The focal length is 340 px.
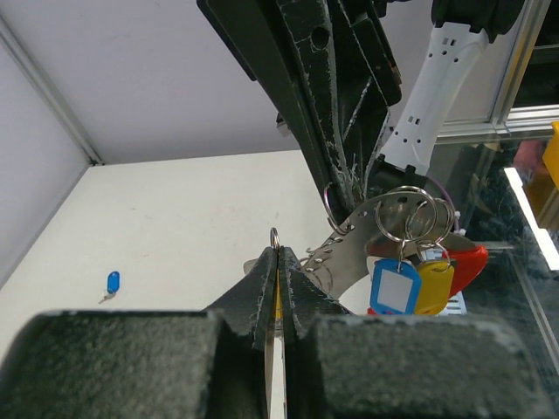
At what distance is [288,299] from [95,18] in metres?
0.801

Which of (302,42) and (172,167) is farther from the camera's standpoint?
(172,167)

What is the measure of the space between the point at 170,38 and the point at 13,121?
394 mm

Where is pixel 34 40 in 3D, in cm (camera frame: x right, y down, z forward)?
(-52.5, -36.9, 72.4)

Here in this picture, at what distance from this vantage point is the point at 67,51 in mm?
731

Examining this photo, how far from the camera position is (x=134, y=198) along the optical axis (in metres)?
0.781

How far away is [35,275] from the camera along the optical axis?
0.674 meters

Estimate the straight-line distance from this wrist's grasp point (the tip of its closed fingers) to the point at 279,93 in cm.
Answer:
7.4

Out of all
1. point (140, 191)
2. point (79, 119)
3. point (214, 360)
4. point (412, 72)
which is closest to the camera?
point (214, 360)

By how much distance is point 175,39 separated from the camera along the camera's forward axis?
0.681 metres

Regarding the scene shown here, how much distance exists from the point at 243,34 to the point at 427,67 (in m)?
0.378

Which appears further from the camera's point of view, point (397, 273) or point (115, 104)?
point (115, 104)

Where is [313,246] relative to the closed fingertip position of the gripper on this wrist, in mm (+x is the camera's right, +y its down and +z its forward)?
(58, 41, 450)

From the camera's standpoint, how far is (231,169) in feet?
2.580

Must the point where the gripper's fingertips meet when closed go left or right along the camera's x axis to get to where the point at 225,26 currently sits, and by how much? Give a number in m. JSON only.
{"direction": "left", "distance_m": 0.025}

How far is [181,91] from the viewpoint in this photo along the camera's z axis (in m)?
0.769

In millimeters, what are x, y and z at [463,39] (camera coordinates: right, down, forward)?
(226, -214, 418)

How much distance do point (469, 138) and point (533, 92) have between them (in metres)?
1.572

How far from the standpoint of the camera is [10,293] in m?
0.652

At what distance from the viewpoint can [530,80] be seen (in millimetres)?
1913

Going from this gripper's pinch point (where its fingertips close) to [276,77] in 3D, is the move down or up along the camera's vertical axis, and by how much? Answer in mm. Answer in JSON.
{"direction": "up", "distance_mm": 81}

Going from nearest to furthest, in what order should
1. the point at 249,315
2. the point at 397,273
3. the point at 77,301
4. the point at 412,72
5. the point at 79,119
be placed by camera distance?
1. the point at 249,315
2. the point at 397,273
3. the point at 77,301
4. the point at 412,72
5. the point at 79,119

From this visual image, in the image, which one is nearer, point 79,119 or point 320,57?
point 320,57

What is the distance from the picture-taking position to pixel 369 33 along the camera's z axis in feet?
0.550

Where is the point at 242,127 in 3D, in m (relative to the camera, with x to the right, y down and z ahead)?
(-0.090, -0.205, 0.824)

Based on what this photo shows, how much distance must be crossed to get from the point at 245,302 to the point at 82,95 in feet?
2.997

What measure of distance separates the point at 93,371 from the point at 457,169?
745 mm
